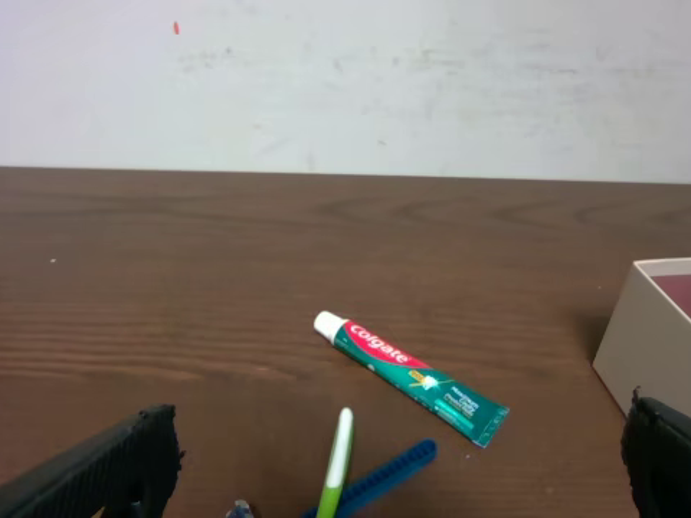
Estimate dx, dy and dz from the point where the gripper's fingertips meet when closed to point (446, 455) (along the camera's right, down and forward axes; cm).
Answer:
(5.0, 8.0, 17.1)

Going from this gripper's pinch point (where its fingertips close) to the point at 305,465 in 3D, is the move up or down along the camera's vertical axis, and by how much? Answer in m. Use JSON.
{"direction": "down", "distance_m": 0.082}

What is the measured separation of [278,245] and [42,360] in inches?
8.13

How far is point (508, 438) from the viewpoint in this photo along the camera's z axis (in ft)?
0.90

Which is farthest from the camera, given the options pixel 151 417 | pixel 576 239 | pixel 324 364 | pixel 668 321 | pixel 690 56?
pixel 690 56

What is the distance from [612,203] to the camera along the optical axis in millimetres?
543

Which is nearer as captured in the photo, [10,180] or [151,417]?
[151,417]

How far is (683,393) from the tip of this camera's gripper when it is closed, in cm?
21.7

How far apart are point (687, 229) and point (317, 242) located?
1.352 feet

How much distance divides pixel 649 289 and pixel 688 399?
61mm

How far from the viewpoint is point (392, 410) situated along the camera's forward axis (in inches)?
11.58

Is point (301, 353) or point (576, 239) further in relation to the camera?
point (576, 239)

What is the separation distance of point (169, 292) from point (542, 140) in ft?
1.53

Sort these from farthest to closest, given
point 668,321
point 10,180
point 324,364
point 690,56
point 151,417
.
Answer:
point 10,180 > point 690,56 > point 324,364 > point 668,321 > point 151,417

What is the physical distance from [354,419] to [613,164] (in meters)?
0.51

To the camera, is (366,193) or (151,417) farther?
(366,193)

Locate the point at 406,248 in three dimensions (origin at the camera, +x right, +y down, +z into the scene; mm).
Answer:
(61, -11, 459)

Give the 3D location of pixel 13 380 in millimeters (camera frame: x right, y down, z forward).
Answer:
(-215, 79, 324)

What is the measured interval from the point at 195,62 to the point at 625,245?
510mm

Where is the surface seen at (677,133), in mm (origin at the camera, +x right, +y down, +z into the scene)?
(426, -162, 557)

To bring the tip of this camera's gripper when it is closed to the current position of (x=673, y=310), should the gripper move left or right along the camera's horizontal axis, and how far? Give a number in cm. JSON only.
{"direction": "right", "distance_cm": 16.6}

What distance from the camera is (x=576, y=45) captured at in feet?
1.67

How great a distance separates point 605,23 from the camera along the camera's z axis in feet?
1.62

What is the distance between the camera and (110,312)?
38.2 cm

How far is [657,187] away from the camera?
58.0 cm

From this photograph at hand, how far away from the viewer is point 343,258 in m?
0.45

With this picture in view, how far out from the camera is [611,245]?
459 millimetres
